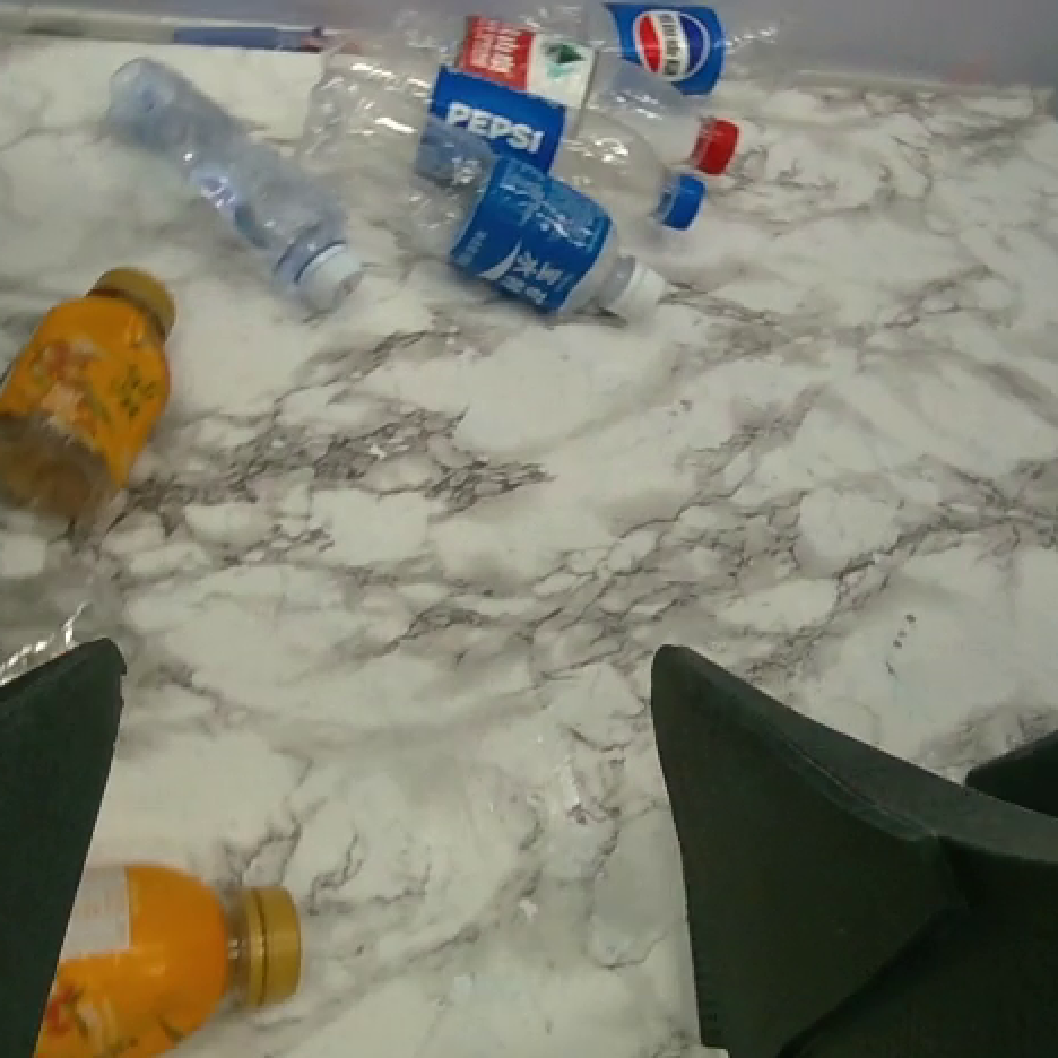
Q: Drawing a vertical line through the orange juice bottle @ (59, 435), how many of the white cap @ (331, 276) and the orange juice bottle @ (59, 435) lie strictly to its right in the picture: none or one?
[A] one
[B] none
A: [A] one
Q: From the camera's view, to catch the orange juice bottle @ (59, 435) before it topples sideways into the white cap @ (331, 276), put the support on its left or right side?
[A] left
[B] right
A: [B] right
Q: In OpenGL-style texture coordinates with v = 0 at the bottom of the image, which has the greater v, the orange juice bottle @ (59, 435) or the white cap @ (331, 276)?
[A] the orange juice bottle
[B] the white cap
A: [B] the white cap
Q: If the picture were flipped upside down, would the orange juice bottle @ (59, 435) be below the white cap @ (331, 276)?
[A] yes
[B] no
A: [B] no
